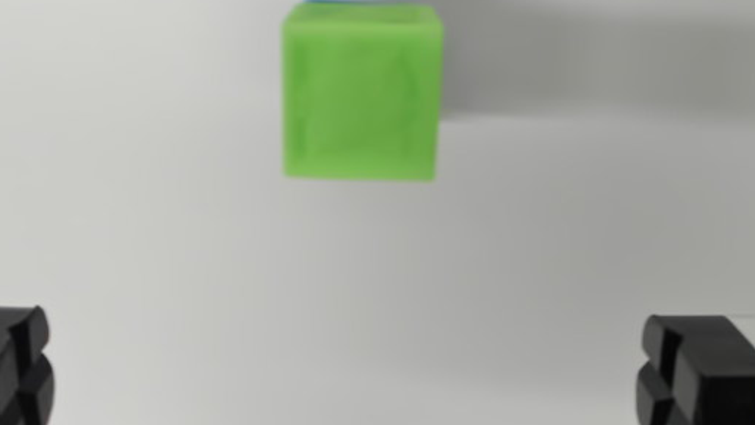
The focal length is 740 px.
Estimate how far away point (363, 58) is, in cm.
24.4
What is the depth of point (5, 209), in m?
0.372
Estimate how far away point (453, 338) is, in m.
0.390
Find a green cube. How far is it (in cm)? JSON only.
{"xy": [360, 59], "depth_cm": 24.4}
